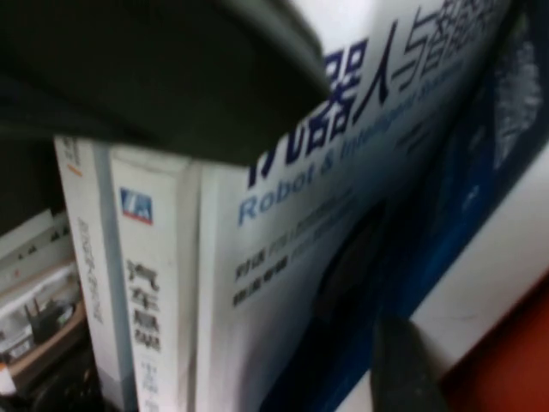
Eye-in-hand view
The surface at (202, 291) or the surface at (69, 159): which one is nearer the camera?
The surface at (202, 291).

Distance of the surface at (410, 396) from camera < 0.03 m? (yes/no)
No.

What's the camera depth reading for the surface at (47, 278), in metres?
0.191 m.

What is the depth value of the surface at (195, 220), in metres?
0.094 m.

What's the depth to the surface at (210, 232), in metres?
0.094 m.

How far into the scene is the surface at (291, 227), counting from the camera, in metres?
0.123 m.

